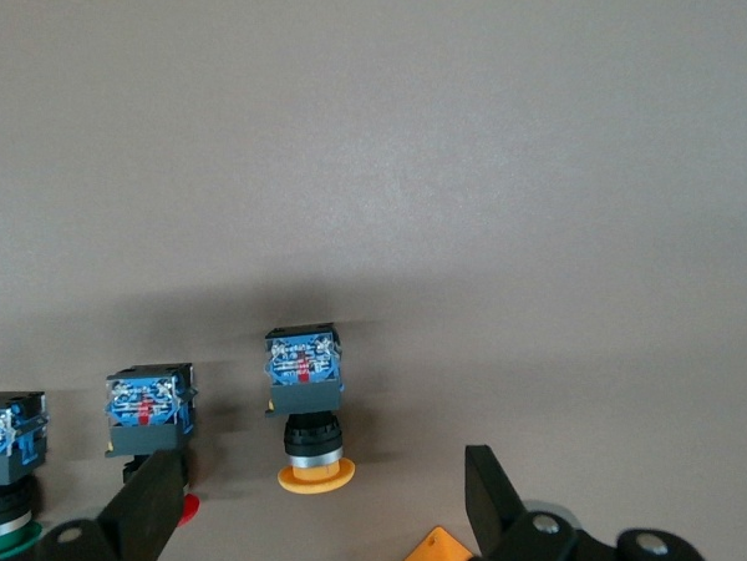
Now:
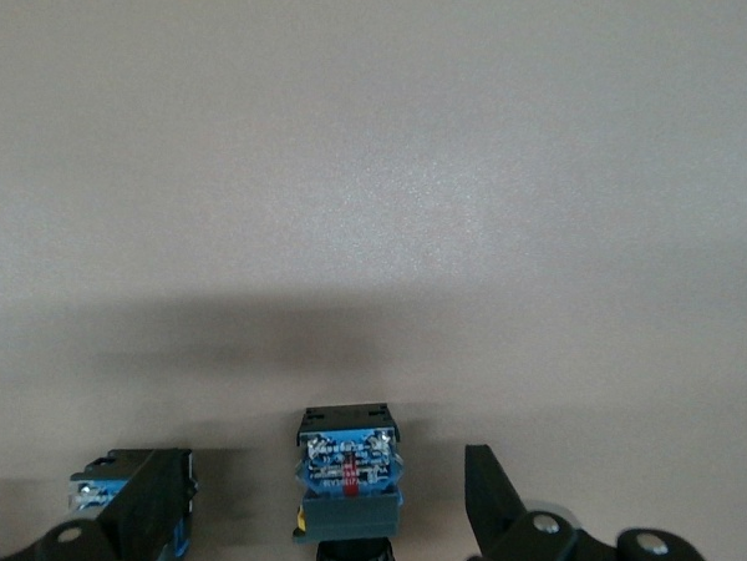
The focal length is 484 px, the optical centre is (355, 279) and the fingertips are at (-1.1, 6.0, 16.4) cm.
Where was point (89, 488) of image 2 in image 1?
[120, 384]
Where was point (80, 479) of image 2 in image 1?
[113, 379]
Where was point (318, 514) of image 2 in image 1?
[281, 396]
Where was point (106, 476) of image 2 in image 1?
[131, 377]
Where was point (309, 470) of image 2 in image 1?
[273, 365]
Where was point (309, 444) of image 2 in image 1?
[272, 347]
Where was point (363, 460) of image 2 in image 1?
[311, 356]
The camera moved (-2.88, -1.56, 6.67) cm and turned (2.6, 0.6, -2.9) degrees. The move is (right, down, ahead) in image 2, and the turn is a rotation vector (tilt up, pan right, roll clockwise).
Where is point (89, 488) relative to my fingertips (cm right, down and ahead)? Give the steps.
Match in image 1: (120, 384)
Lens distortion: small
With the camera's turn undone = (120, 384) rotated by (-2.6, -0.6, 2.9) degrees = (106, 395)
Disparity in y = 395 - 488 = -93 px
Pixels from centre = 395 - 279 = 116 px
Depth = (focal length * move down - pixels from centre * move ahead) / disparity = (484 * (-1.56) - 116 * 6.67) / (-93) = (-755.04 - 773.72) / (-93) = -1528.76 / (-93) = 16.4 cm
Right of the camera ≈ -9.1 cm
Down from the camera ≈ 7.2 cm
Offset = (right, down, depth) - fingertips = (-9.1, 7.2, 16.4) - (-1.1, 6.0, 16.4) = (-8.0, 1.2, 0.0) cm
If I closed now, would that point be between the fingertips? no
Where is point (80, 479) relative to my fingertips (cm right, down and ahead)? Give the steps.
Match in image 1: (113, 379)
Lens distortion: small
With the camera's turn undone = (113, 379) rotated by (-2.6, -0.6, 2.9) degrees = (99, 390)
Disparity in y = 390 - 479 = -89 px
Pixels from centre = 390 - 279 = 111 px
Depth = (focal length * move down - pixels from centre * move ahead) / disparity = (484 * (-1.56) - 111 * 6.67) / (-89) = (-755.04 - 740.37) / (-89) = -1495.41 / (-89) = 16.8 cm
Right of the camera ≈ -9.6 cm
Down from the camera ≈ 7.1 cm
Offset = (right, down, depth) - fingertips = (-9.6, 7.1, 16.8) - (-1.1, 6.0, 16.4) = (-8.5, 1.1, 0.4) cm
If I closed now, would that point be between the fingertips? no
